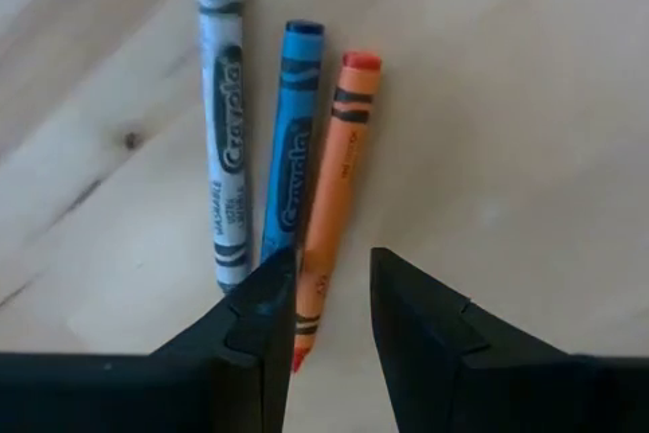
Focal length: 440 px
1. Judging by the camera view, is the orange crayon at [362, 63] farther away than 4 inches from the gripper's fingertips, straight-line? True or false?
False.
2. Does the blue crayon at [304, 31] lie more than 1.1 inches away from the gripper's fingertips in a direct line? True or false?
True.
